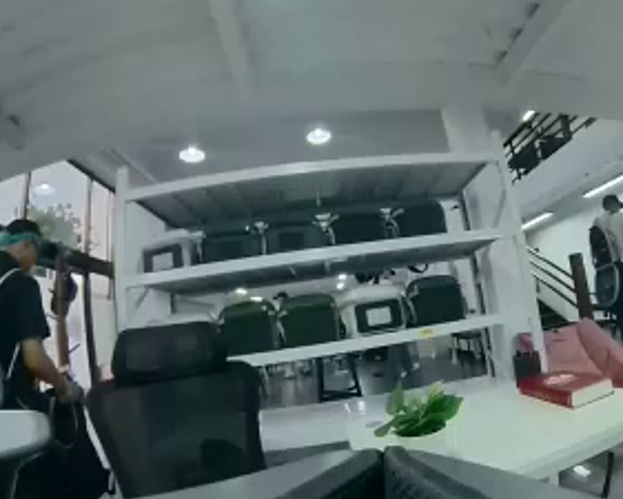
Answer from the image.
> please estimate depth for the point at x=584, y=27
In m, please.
1.780 m
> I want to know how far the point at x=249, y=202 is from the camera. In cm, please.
200.0 cm
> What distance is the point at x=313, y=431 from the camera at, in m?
1.535 m
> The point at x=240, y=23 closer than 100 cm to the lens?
no
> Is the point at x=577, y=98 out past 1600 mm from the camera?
yes
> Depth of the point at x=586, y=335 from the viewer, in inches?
68.1 in
